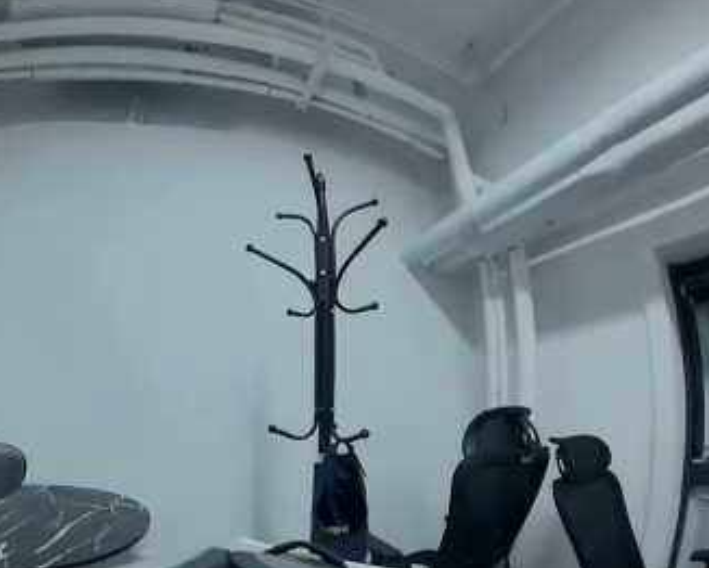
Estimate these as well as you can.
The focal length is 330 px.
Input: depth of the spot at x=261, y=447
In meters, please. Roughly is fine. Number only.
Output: 1.29
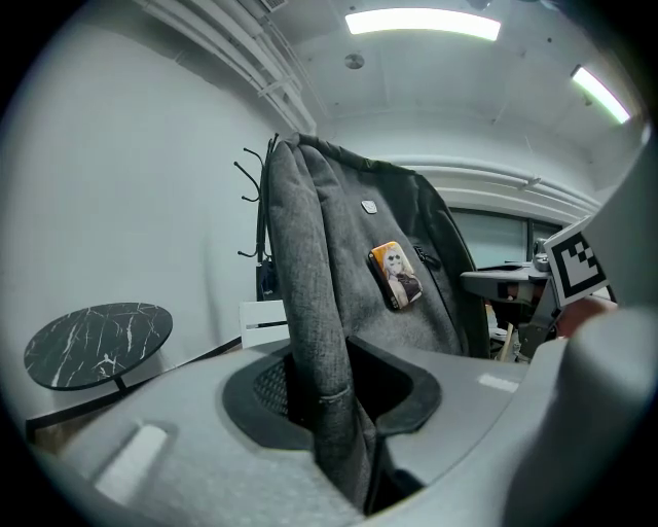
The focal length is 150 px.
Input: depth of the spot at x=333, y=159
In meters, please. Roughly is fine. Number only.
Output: 0.17
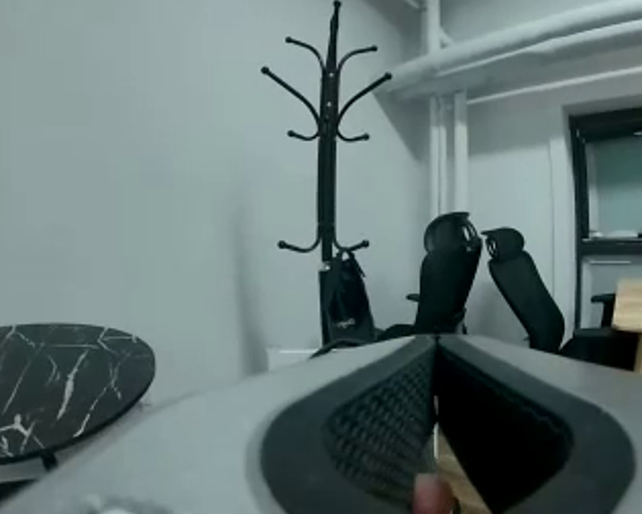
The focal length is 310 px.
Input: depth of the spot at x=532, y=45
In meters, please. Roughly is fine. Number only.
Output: 1.06
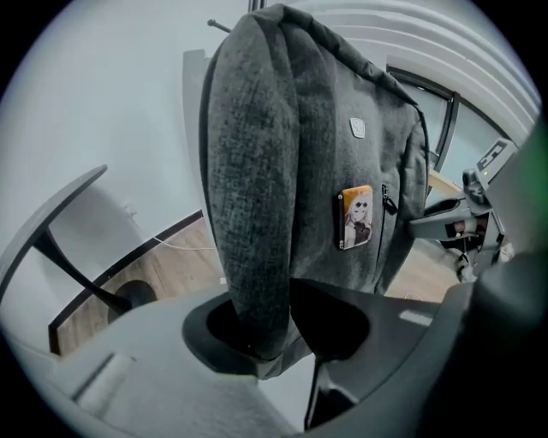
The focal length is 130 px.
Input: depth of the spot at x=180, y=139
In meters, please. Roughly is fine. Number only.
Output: 0.70
